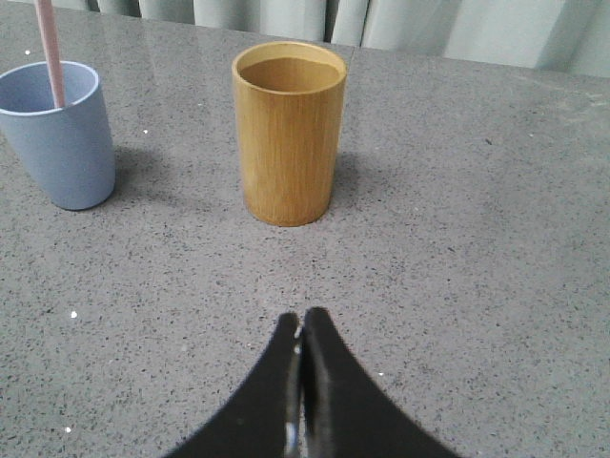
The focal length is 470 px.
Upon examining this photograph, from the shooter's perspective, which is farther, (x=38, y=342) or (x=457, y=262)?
(x=457, y=262)

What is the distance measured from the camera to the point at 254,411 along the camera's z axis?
0.236ft

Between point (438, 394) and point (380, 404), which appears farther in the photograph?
point (438, 394)

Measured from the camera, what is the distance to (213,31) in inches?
26.19

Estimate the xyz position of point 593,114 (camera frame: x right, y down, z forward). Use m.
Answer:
(0.345, -0.123, 0.560)

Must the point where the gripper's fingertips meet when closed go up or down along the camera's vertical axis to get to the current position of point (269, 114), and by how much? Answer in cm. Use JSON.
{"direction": "up", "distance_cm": 10.1}

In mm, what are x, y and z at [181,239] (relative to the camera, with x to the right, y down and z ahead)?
(-99, 17, 387)

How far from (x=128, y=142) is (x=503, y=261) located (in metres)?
0.370

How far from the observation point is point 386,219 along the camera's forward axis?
0.416m

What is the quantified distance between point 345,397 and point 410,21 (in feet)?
2.120

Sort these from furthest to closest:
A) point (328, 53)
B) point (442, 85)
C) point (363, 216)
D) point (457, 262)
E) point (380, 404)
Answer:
1. point (442, 85)
2. point (363, 216)
3. point (457, 262)
4. point (328, 53)
5. point (380, 404)

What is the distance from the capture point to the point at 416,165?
474 mm

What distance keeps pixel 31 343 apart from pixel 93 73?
201mm

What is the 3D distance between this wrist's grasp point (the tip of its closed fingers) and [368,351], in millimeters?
219

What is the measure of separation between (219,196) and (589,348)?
31.2cm

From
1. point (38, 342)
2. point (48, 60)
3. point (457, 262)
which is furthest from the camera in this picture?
point (457, 262)

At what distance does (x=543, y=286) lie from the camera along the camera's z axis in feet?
1.217

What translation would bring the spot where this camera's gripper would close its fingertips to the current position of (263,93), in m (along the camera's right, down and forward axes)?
(-0.028, -0.113, 0.190)

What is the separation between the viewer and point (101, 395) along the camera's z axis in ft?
0.962

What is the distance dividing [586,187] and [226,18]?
513mm

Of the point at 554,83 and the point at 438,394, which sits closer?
the point at 438,394

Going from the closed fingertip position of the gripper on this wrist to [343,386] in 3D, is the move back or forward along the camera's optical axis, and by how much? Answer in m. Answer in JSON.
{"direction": "back", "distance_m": 0.038}

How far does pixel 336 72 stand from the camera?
1.134 ft

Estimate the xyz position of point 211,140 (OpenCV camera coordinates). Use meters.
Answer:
(-0.094, -0.080, 0.485)

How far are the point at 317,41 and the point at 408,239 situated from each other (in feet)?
1.281

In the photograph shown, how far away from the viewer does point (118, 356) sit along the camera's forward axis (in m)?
0.312

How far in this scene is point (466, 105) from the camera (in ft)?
1.839
